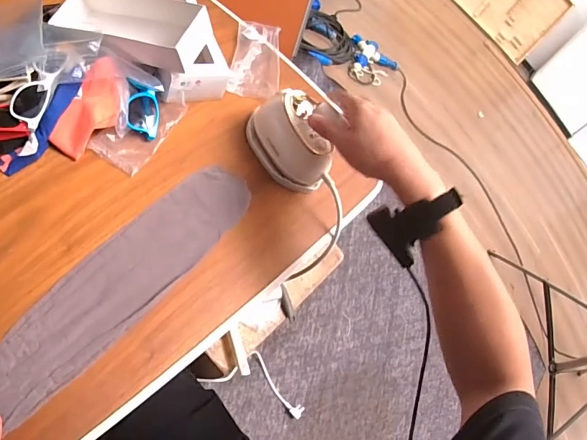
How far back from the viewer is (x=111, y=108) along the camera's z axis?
514 millimetres

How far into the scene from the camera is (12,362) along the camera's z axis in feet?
1.207

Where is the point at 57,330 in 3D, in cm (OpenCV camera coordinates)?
(-24.5, 11.5, 40.6)

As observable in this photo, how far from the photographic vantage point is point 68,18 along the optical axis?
53.2 cm

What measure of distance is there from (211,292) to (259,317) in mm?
540

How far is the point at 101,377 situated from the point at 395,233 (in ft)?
1.153

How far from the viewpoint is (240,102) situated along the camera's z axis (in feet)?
2.135

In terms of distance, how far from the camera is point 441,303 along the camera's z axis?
433 millimetres

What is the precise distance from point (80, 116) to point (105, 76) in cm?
6.3

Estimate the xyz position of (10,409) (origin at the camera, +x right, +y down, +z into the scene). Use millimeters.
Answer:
(-279, 190, 347)

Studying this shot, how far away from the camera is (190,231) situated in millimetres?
526

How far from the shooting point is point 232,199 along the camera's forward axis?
56.8 cm

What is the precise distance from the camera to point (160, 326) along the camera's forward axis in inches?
18.18

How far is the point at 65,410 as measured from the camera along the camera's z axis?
0.376 m

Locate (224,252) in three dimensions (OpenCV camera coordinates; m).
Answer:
(-0.084, 0.040, 0.535)
